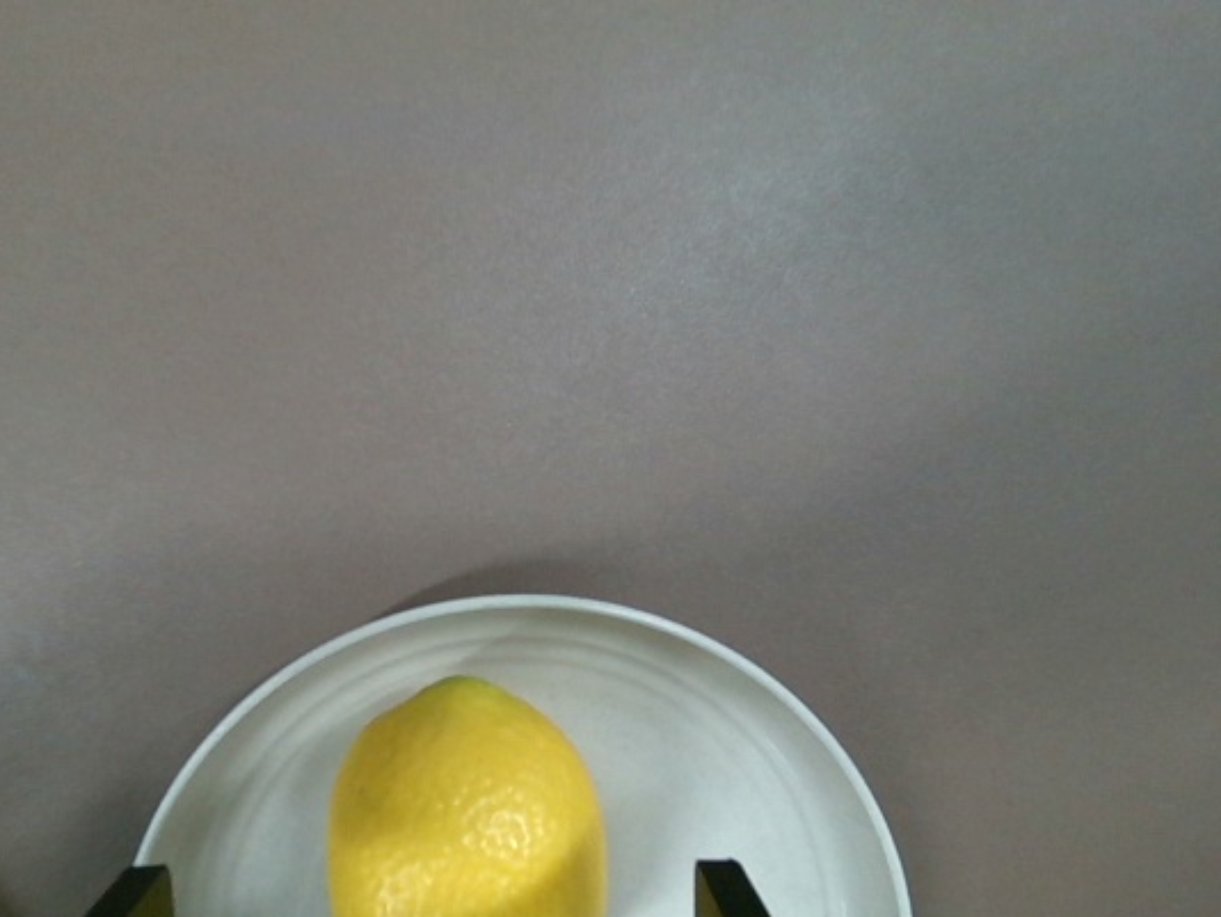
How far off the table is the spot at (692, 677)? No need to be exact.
roughly 16 mm
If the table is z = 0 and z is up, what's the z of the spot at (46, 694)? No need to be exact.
roughly 0 mm
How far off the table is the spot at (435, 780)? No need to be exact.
roughly 56 mm
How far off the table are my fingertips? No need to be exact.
roughly 76 mm
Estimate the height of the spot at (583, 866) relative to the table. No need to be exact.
roughly 53 mm
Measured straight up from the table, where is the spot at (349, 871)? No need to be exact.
roughly 55 mm
